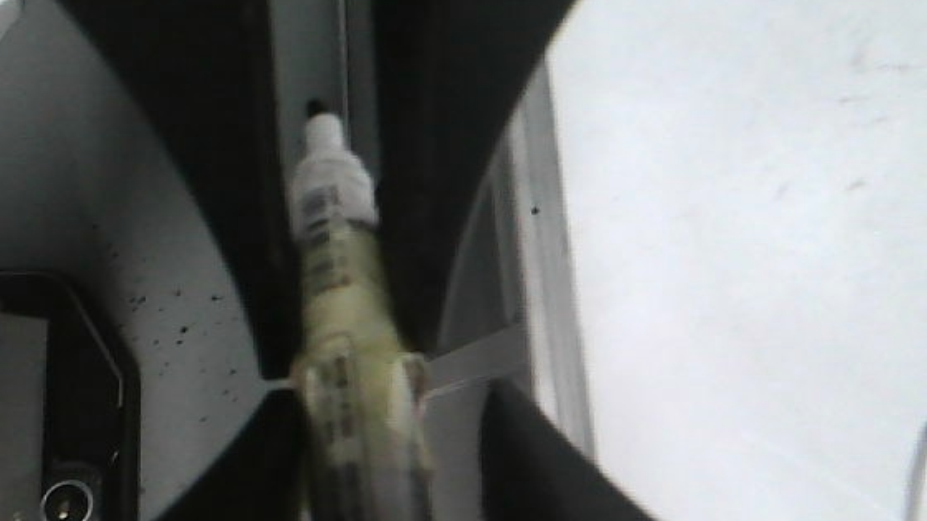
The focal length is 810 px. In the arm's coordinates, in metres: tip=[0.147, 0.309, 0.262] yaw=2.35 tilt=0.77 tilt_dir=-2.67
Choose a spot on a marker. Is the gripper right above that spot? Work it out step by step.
Marker: at (340, 277)
Where the gripper would land: (408, 446)
Gap right in the image ≈ -0.012 m
Gap up in the image ≈ 0.020 m
Image right, in the arm's axes = (cos(yaw), sin(yaw)) = (cos(2.35), sin(2.35)) = (-0.703, 0.711)
Image up, in the arm's axes = (-sin(yaw), cos(yaw)) = (-0.711, -0.703)
Move = gap right · image right + gap up · image up = -0.012 · (-0.703, 0.711) + 0.020 · (-0.711, -0.703) = (-0.006, -0.023) m
New position = tip + move = (0.147, 0.309) + (-0.006, -0.023) = (0.141, 0.286) m
Distance to move = √((-0.006)² + (-0.023)²) = 0.024 m
Lined up (within 0.02 m)? 0.024 ≥ 0.02, so no
